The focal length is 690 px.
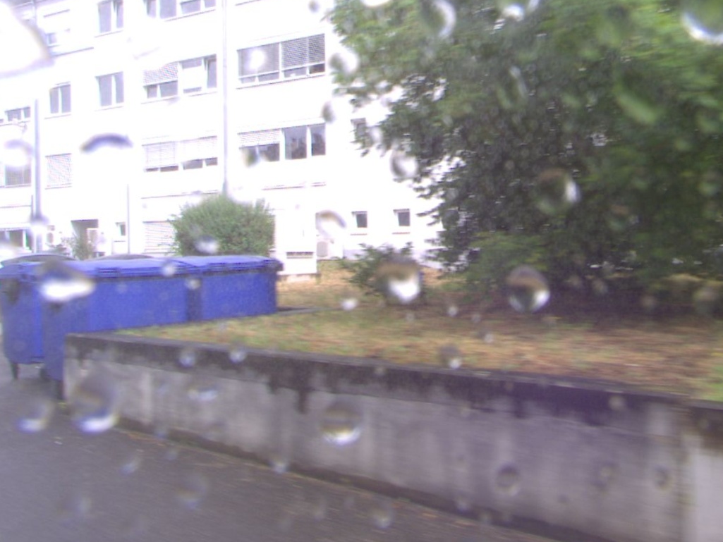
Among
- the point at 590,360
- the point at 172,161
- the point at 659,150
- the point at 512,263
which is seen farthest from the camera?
the point at 172,161

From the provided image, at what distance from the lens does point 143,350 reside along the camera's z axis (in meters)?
5.83

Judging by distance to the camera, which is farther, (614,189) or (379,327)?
(379,327)

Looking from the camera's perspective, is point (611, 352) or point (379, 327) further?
point (379, 327)

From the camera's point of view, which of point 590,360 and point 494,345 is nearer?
point 590,360

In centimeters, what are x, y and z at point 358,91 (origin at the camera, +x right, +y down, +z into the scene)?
(-2, -162, 650)

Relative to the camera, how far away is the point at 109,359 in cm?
612

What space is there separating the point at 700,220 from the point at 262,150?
24.9m

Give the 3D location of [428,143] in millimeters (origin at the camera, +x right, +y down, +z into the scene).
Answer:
(696, -1261, 7046)

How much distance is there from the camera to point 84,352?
6.35 m

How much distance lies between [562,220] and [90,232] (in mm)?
27620

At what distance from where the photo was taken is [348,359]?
4.57 meters

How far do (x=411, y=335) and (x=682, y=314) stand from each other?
309 cm

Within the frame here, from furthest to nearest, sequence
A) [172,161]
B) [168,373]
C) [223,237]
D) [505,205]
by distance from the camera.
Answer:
[172,161], [223,237], [505,205], [168,373]

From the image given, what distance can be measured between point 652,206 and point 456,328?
1946 millimetres

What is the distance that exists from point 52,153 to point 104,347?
3013 cm

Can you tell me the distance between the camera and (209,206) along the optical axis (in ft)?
69.9

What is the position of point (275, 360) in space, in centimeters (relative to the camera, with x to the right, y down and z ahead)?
(-57, 58, 484)

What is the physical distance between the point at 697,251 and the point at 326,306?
4.85m

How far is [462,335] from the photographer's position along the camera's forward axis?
5.66 meters

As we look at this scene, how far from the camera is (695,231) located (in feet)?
16.9

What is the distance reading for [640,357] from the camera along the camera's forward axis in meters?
4.33

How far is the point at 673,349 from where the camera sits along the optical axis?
4753 mm
